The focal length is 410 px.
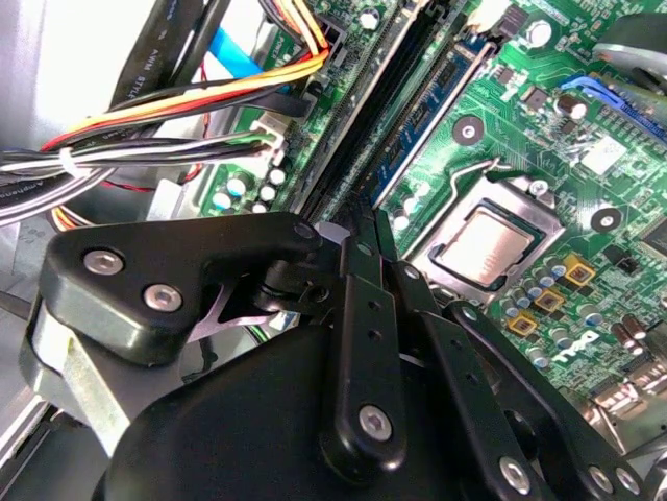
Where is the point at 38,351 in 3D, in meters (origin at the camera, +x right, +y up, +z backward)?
(-0.058, -0.021, -0.081)

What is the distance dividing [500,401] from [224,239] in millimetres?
80

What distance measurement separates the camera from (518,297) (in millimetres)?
195

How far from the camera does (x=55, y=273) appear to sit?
6.9 cm

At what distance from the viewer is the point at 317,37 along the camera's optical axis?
0.387 ft

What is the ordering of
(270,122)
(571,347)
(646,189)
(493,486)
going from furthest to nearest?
(571,347) → (646,189) → (270,122) → (493,486)

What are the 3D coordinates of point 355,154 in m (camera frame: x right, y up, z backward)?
(0.010, 0.037, -0.166)

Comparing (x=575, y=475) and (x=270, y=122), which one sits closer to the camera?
(x=575, y=475)

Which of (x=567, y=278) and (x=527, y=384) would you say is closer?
(x=527, y=384)

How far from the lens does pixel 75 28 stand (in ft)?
0.55

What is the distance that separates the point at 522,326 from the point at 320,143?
0.14 meters

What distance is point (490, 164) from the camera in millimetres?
164

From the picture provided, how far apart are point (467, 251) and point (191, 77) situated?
13.0cm

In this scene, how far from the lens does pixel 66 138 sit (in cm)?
11.8

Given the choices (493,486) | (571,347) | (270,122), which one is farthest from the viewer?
(571,347)

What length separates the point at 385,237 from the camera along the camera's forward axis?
0.15 meters

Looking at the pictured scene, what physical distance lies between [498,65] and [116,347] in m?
0.15

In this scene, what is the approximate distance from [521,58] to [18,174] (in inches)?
6.63

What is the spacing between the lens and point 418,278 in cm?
12.9

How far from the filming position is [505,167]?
0.16 metres

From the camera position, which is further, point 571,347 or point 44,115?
point 571,347

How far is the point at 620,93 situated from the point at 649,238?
8.2cm

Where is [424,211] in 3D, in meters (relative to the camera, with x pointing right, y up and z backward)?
(0.040, 0.015, -0.180)
